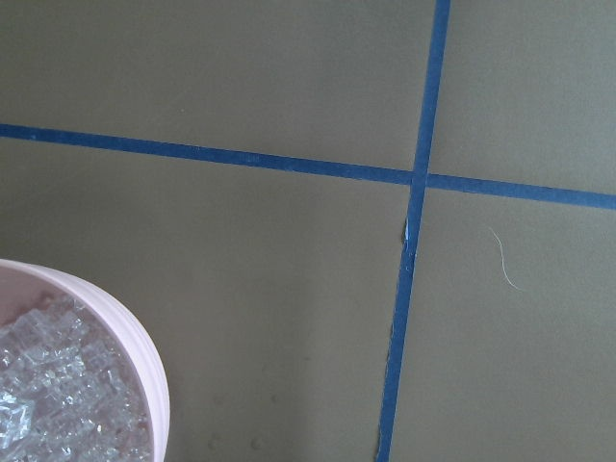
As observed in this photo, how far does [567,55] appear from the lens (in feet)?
1.03

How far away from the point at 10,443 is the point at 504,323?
333 mm

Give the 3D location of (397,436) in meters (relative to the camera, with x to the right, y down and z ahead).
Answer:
(0.064, 0.150, 0.323)

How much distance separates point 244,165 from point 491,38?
7.79 inches

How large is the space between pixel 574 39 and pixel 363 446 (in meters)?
0.33

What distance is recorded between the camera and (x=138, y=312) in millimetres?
333

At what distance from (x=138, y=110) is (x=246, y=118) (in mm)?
82

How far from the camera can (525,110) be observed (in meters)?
0.32

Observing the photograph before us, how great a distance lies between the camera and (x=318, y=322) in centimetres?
32.5

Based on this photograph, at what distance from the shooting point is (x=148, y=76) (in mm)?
331

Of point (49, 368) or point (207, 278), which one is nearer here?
point (49, 368)

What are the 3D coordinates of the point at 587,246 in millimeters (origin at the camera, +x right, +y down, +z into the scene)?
(197, 12, 314)

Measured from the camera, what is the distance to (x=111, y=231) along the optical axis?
33.4 centimetres

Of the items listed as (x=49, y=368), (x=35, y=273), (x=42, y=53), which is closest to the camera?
(x=35, y=273)

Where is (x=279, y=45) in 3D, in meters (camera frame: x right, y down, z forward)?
(-0.022, -0.134, 0.325)

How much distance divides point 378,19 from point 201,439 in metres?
0.33

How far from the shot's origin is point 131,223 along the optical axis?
1.091 feet

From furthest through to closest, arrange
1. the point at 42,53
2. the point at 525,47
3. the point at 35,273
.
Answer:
1. the point at 42,53
2. the point at 525,47
3. the point at 35,273

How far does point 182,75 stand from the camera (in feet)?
1.08

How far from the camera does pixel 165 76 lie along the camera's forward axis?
0.33m

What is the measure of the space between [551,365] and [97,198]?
1.158 feet

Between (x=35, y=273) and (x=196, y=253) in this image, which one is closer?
(x=35, y=273)
